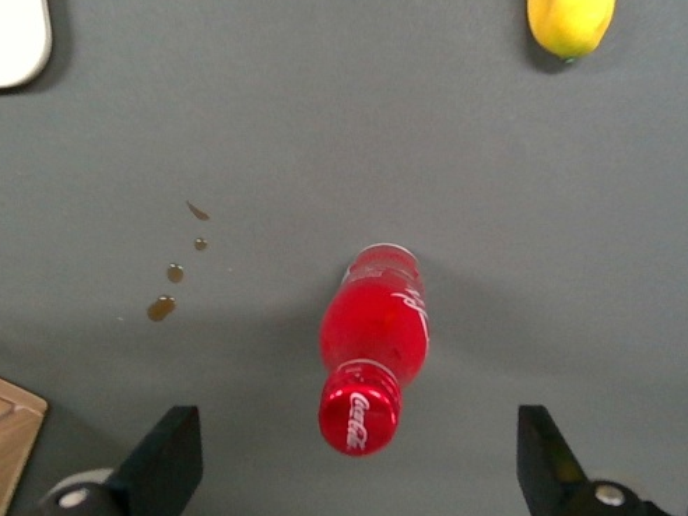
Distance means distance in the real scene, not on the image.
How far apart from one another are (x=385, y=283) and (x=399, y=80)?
0.145m

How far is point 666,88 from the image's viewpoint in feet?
1.034

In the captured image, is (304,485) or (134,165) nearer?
(134,165)

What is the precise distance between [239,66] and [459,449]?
0.297 metres

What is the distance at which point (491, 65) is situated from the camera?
0.324 metres

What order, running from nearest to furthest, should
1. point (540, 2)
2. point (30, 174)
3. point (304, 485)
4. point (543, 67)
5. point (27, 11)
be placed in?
point (540, 2), point (543, 67), point (27, 11), point (30, 174), point (304, 485)

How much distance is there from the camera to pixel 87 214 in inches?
14.68

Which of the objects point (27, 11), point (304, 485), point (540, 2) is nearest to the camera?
point (540, 2)

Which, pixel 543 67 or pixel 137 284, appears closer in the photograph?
pixel 543 67

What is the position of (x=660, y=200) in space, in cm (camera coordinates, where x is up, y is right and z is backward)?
(3.7, 20.4, -32.9)

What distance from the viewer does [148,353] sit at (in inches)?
15.30

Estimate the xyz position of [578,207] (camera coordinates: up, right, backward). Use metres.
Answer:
(0.032, 0.151, -0.336)

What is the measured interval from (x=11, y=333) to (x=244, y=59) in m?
0.252

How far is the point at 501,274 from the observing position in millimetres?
350

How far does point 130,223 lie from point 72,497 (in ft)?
0.958

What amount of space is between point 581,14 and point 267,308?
26.2 cm

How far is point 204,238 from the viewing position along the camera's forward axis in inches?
14.45

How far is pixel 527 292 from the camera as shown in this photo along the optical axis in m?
0.351

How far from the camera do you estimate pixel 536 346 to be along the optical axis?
358 mm

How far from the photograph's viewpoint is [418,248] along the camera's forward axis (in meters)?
0.352

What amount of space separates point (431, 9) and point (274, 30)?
98mm

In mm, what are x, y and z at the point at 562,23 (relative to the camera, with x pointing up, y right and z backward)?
(129, 120, -280)
